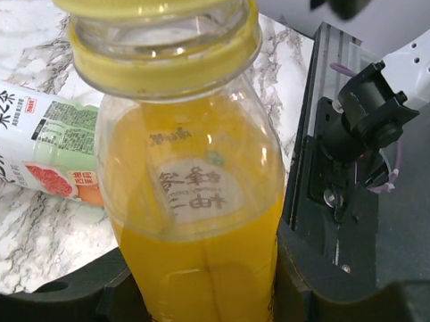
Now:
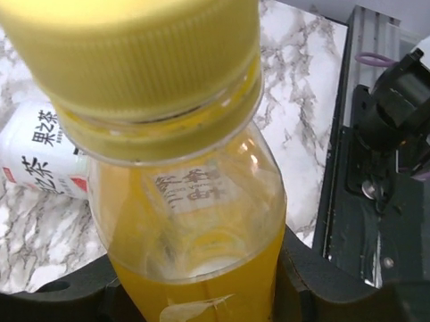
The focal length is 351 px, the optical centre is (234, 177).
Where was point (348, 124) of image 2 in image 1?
[312, 134]
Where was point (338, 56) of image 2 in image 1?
[304, 68]
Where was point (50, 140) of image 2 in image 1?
[4, 121]
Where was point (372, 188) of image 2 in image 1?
[333, 197]
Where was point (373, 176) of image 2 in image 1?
[334, 185]
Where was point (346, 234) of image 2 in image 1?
[307, 240]
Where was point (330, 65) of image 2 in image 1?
[297, 75]
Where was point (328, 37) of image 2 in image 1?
[296, 48]
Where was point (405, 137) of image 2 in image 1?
[363, 151]
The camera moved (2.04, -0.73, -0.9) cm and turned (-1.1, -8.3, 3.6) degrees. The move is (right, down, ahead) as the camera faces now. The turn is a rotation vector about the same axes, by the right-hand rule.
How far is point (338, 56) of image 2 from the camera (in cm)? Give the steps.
Match in image 1: (304, 68)
Lens distortion: small
Corrected for the turn = (304, 68) rotated by (1.1, 8.3, -3.6) degrees = (352, 50)
Parallax in x = 352 - 338 = 14 px
Pixels from centre = 352 - 234 = 118 px
Depth = (focal length · move right - pixels from centre · move ahead) / parallax = (351 · 2.04 - 118 · (-0.9)) / 14 = (716.04 - (-106.2)) / 14 = 822.24 / 14 = 58.7 cm
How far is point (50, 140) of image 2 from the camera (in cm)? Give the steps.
Match in image 1: (4, 121)
Lens distortion: small
Corrected for the turn = (4, 121) rotated by (1.1, 8.3, -3.6) degrees = (67, 131)
Parallax in x = 67 - 50 = 17 px
Pixels from centre = 67 - 234 = -167 px
Depth = (focal length · move right - pixels from centre · move ahead) / parallax = (351 · 2.04 - (-167) · (-0.9)) / 17 = (716.04 - 150.3) / 17 = 565.74 / 17 = 33.3 cm
